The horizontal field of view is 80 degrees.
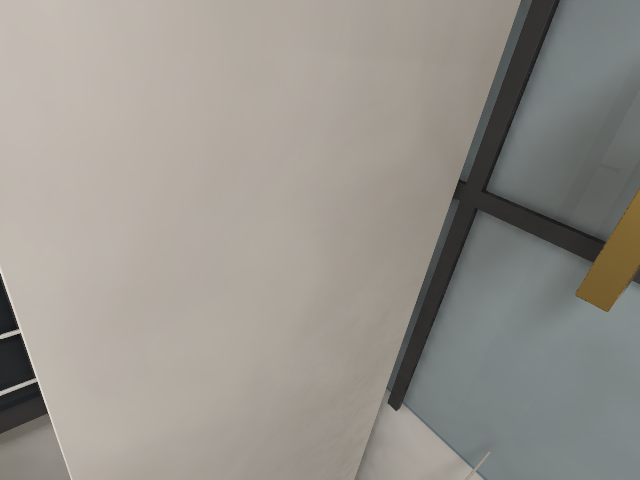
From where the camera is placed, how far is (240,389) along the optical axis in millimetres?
655

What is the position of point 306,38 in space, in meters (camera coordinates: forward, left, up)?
(0.419, 0.015, 0.221)

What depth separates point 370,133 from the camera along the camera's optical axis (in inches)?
22.13

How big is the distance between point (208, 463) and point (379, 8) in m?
0.78

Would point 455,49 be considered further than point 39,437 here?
No

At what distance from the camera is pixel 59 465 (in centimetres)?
144.7

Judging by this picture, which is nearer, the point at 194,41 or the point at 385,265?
the point at 194,41

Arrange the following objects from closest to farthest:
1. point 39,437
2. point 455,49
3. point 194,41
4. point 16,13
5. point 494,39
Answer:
point 16,13
point 194,41
point 455,49
point 494,39
point 39,437

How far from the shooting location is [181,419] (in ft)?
1.93

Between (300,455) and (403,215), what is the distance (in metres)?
0.67

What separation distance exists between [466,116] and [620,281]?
0.39 m

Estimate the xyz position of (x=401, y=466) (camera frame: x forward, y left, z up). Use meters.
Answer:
(1.320, -0.281, -0.782)

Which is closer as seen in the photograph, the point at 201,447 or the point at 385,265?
the point at 201,447

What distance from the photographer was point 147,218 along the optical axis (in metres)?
0.40

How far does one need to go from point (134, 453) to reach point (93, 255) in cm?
34.7

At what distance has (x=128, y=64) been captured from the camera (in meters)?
0.32

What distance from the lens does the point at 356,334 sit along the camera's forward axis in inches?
33.45

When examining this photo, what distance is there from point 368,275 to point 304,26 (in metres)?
0.47

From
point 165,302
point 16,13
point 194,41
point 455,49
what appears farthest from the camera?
point 455,49

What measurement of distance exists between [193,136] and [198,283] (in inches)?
7.40

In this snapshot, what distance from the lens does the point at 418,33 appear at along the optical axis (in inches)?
20.82

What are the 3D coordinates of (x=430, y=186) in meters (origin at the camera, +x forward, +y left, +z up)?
(0.753, -0.218, 0.105)

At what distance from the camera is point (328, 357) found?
81.4cm
